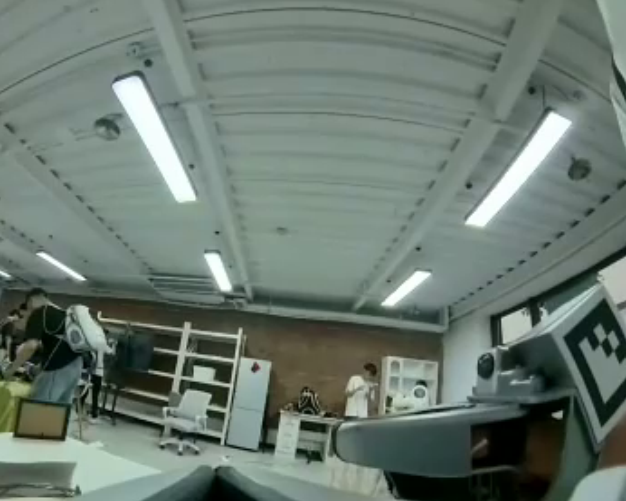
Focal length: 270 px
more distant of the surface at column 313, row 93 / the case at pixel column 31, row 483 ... The surface at column 313, row 93.
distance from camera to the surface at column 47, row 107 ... 1.52 metres.
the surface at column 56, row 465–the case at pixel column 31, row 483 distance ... 0.05 metres.
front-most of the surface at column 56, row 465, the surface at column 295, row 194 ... The surface at column 56, row 465.
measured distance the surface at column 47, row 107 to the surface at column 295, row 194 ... 2.35 metres.
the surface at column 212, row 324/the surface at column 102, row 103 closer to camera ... The surface at column 102, row 103.
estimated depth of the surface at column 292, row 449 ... 3.58 metres.
